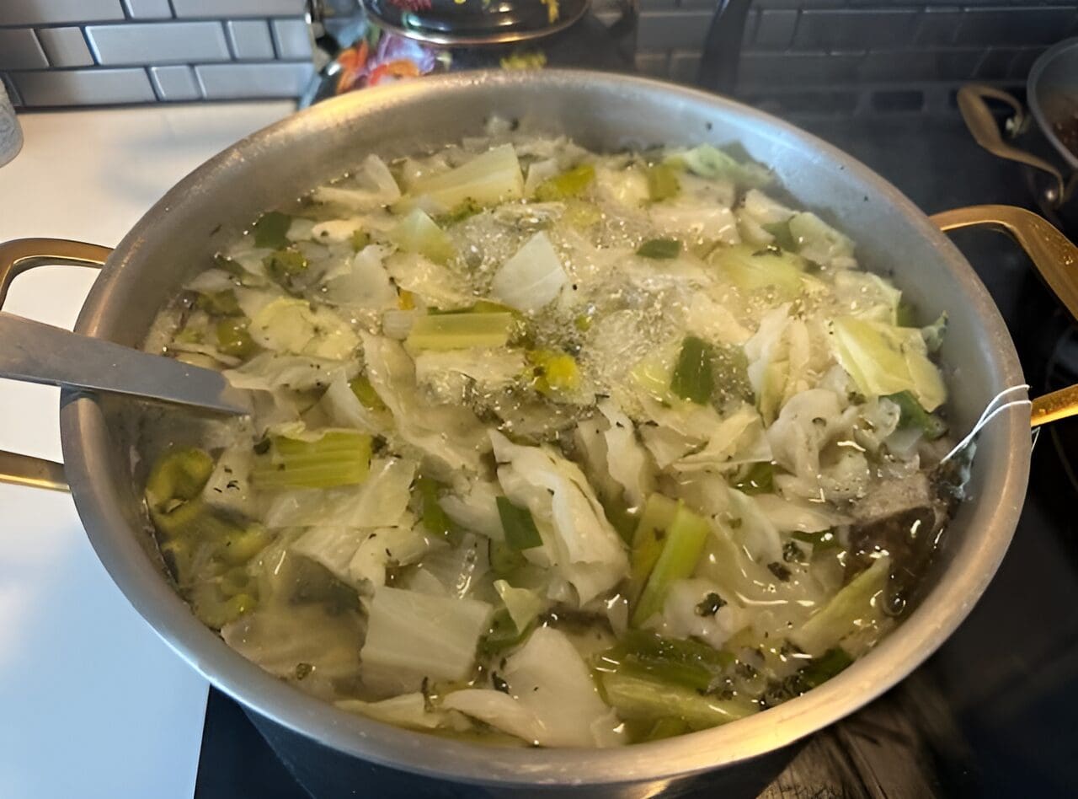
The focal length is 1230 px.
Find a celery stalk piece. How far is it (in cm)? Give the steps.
Pixel: (669, 702)
Edges: (603, 689), (755, 712)
Apparent size = √((755 − 603)² + (712 − 689)²) = 154 px
Actual size ≈ 5.0 cm
Depth = focal length × actual size ÷ apparent size = 1230 × 5.0 ÷ 154 = 39.9 cm
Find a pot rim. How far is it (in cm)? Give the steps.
Pixel: (539, 761)
Edges: (73, 496), (1005, 541)
Apparent size = √((1005 − 73)² + (541 − 496)²) = 933 px
Actual size ≈ 27.6 cm
Depth = focal length × actual size ÷ apparent size = 1230 × 27.6 ÷ 933 = 36.4 cm
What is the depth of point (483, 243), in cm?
52.1
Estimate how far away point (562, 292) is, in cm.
50.1
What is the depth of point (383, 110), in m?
0.531
